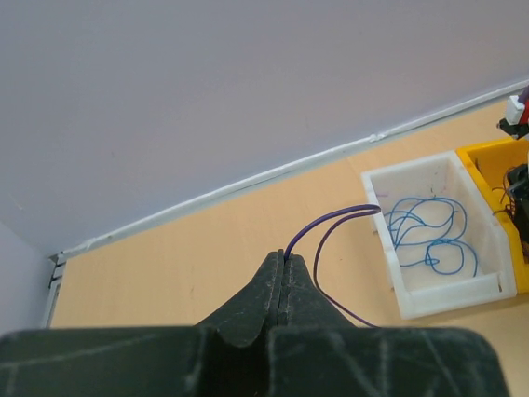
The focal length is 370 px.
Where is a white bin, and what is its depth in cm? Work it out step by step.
Location: (425, 292)
Edge pixels: (383, 248), (497, 220)
Apparent span = √((497 - 383)² + (248 - 220)²) = 117 px
Physical span ≈ 12.1 cm
Distance = focal length · physical span / apparent span = 370 · 12.1 / 117 = 38.3 cm
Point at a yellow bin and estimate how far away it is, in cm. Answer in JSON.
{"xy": [487, 161], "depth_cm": 46.3}
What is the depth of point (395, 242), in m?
0.473
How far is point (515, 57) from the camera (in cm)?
61.0
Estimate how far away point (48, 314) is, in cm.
55.3
